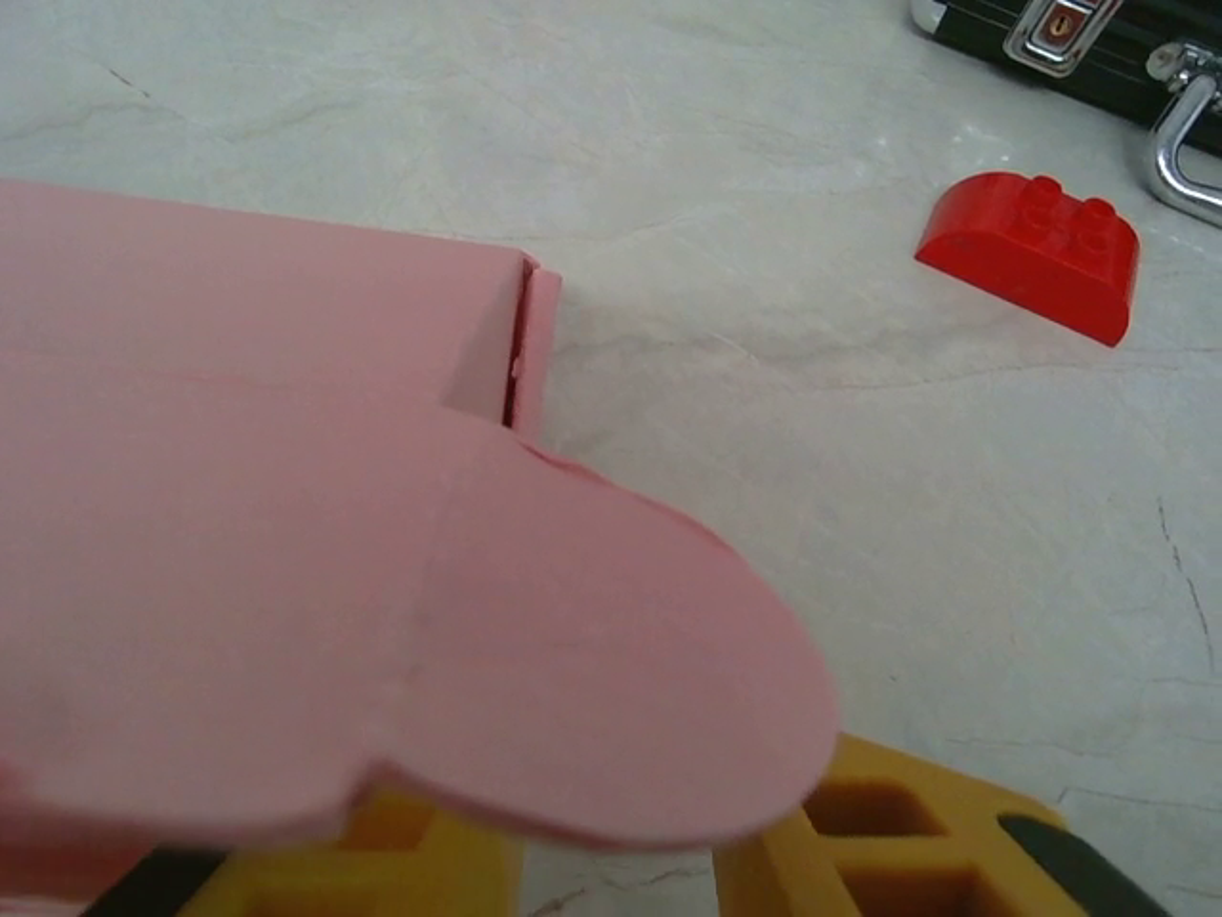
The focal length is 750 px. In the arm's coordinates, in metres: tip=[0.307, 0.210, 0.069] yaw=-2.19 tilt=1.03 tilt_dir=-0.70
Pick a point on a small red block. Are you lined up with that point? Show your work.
Small red block: at (1007, 234)
Going straight down, the gripper lands at: (574, 808)
Gap right in the picture ≈ 0.119 m
Gap up in the picture ≈ 0.148 m
Picture right, in the arm's axes = (cos(yaw), sin(yaw)) = (cos(-2.19), sin(-2.19)) = (-0.580, -0.814)
Picture up, in the arm's axes = (-sin(yaw), cos(yaw)) = (0.814, -0.580)
Move = gap right × picture right + gap up × picture up = 0.119 × (-0.580, -0.814) + 0.148 × (0.814, -0.580) = (0.051, -0.183) m
New position = tip + move = (0.307, 0.210) + (0.051, -0.183) = (0.358, 0.027) m
Length of the move = √(0.051² + (-0.183)²) = 0.190 m
Lined up (within 0.02 m)? 0.190 ≥ 0.02, so no
